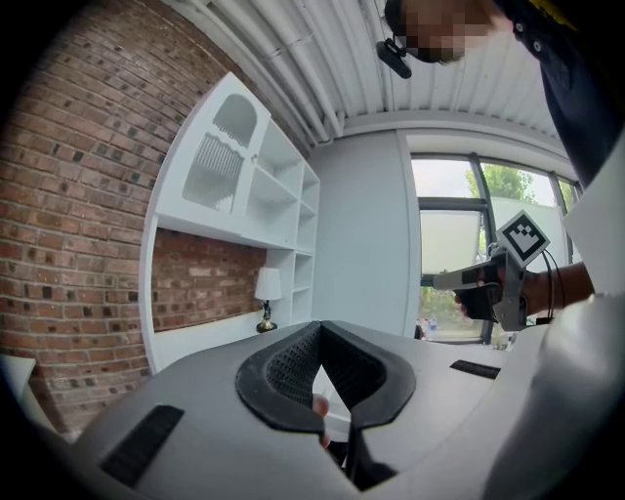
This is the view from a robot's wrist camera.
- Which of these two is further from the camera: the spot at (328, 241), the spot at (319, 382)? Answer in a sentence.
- My answer is the spot at (328, 241).
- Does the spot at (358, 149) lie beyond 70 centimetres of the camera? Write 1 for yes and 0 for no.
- 1
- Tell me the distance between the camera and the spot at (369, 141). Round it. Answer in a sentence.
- Its depth is about 142 centimetres.
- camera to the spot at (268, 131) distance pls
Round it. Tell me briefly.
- Roughly 69 centimetres from the viewpoint.
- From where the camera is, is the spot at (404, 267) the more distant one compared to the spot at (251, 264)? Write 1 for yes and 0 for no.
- 1
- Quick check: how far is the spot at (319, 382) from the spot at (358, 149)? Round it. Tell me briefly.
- About 196 centimetres, straight-line.
